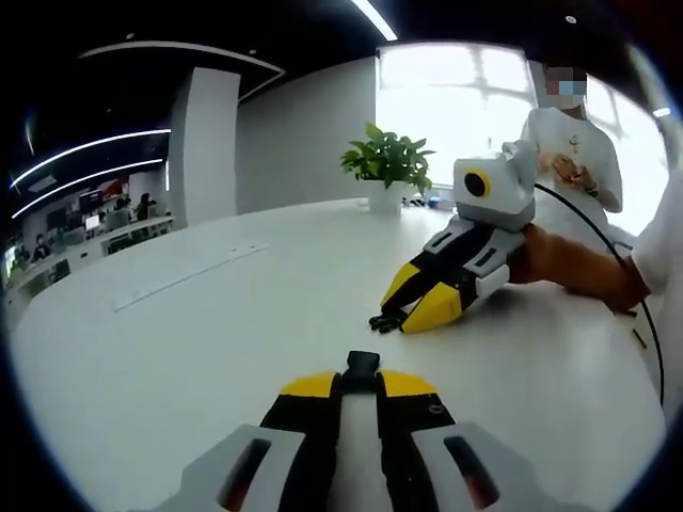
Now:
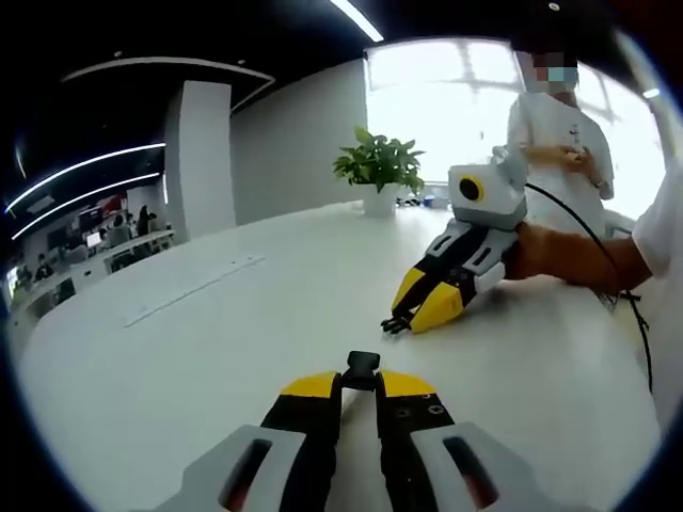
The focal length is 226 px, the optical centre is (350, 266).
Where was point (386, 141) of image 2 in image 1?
[397, 138]
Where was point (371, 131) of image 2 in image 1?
[381, 128]
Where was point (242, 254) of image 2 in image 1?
[243, 242]
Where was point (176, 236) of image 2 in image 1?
[175, 222]
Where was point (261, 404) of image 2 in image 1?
[260, 404]
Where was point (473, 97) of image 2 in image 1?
[483, 103]
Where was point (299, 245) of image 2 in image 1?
[302, 237]
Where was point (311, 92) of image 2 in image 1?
[321, 86]
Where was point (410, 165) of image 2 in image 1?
[419, 165]
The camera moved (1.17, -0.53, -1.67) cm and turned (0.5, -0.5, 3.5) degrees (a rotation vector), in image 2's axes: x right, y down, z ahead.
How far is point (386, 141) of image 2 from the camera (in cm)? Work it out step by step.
Match in image 1: (397, 138)
Lens distortion: too large to triangulate
Estimated depth ≈ 83.6 cm
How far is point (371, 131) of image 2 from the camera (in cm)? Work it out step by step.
Match in image 1: (381, 128)
Lens distortion: too large to triangulate
Estimated depth ≈ 209.0 cm
